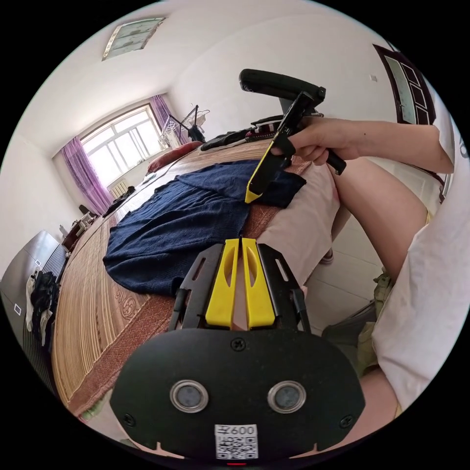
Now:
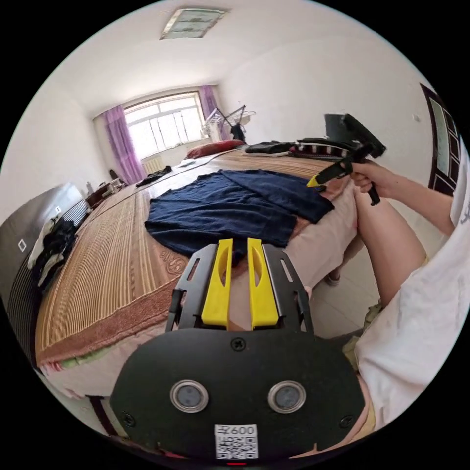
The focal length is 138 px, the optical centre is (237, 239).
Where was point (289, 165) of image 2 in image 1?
[246, 150]
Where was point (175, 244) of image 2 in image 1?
[125, 280]
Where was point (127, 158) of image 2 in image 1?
[93, 189]
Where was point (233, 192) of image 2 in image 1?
[187, 196]
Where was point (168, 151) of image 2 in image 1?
[131, 171]
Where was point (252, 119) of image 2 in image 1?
[207, 117]
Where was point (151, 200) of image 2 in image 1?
[110, 230]
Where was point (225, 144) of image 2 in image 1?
[183, 148]
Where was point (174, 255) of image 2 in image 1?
[126, 294]
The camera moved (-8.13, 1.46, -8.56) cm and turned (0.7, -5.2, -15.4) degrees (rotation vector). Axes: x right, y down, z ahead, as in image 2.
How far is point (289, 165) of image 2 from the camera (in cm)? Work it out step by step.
Same point in image 1: (246, 150)
Lens distortion: too large to triangulate
Estimated depth ≈ 71.3 cm
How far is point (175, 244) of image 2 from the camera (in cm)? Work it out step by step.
Same point in image 1: (125, 280)
Lens distortion: too large to triangulate
Estimated depth ≈ 36.6 cm
